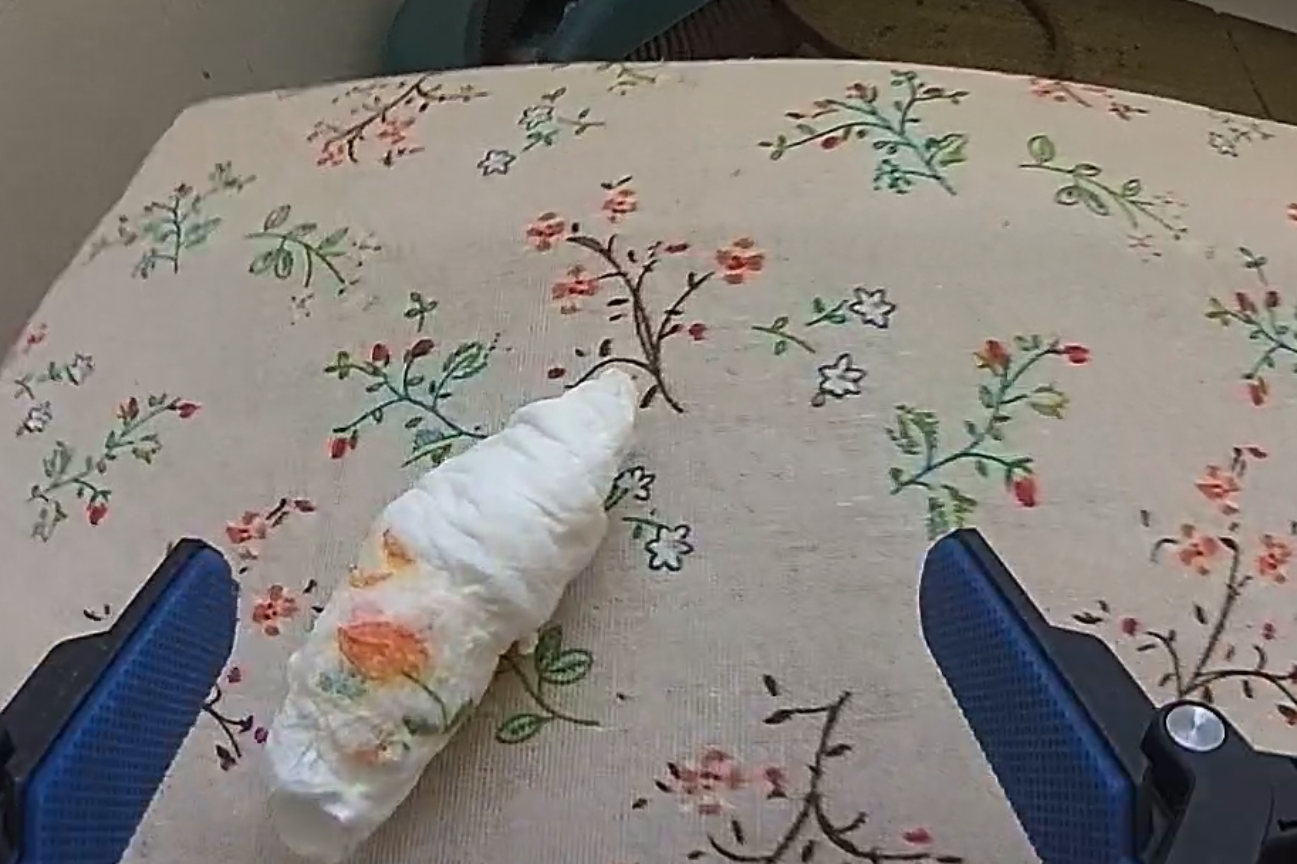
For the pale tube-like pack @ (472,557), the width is 0.03 meters.
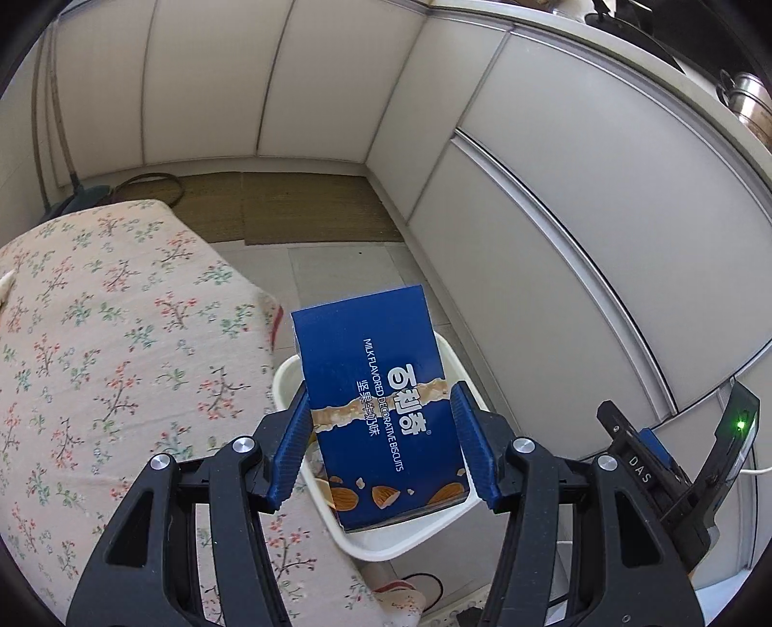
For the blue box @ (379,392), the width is 0.05 meters.
